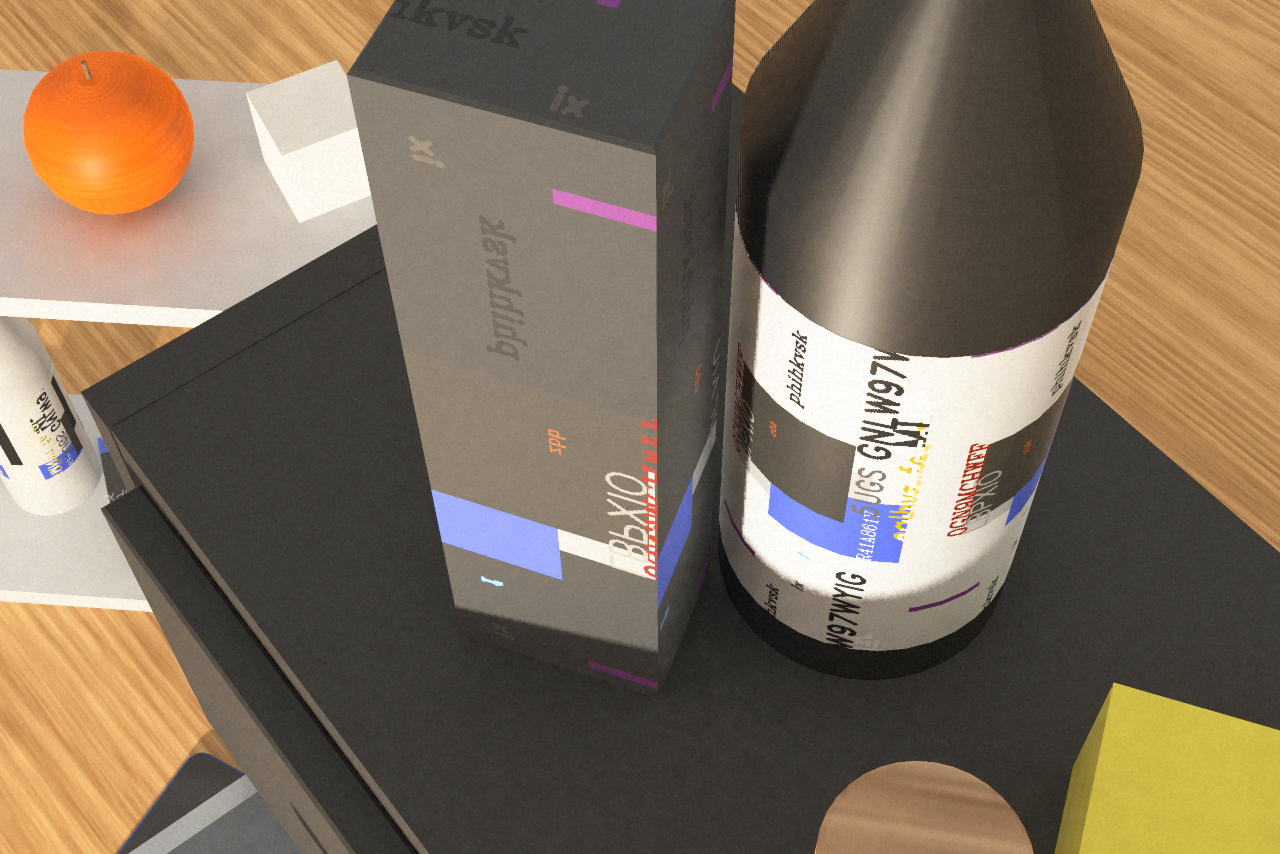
Prompt: checking depth order, the box at <559, 305> or the block at <311, 140> nearer the camera?
Response: The box.

Prompt: checking depth order, the spot at <1162, 436> or the spot at <1267, 825> nearer the camera?
Response: The spot at <1267, 825>.

Prompt: checking depth order, the spot at <253, 474> or the spot at <131, 675> nearer the camera?
Response: The spot at <253, 474>.

Prompt: checking depth order, the spot at <357, 154> or the spot at <1012, 579> nearer the camera?
Response: The spot at <1012, 579>.

